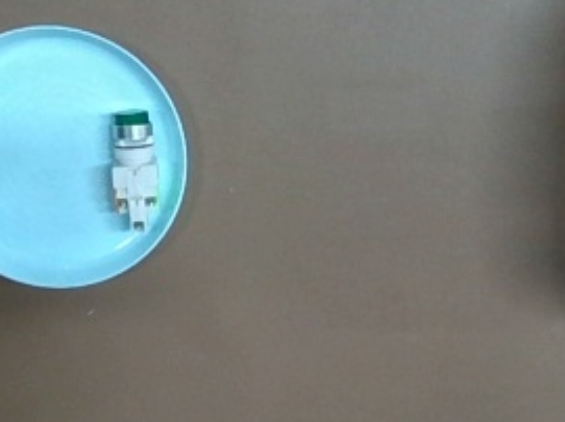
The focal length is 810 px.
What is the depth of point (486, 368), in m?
0.614
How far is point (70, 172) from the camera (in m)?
0.574
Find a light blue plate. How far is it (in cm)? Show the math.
Position in the image: (15, 128)
Endpoints: (52, 26), (52, 287)
Size in pixels = 287 − 26 = 261 px
Physical size ≈ 18.4 cm
Depth = focal length × physical size ÷ size in pixels = 810 × 18.4 ÷ 261 = 57.1 cm
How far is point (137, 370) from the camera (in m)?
0.615
